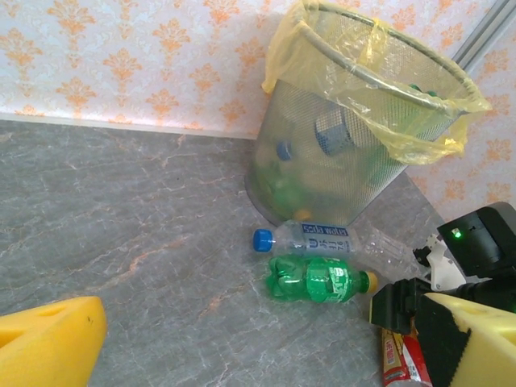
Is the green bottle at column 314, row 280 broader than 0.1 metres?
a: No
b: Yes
a
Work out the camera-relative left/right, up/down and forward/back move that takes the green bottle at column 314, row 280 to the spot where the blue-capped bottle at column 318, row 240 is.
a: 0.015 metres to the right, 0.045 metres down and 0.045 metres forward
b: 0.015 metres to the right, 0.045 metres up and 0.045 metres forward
b
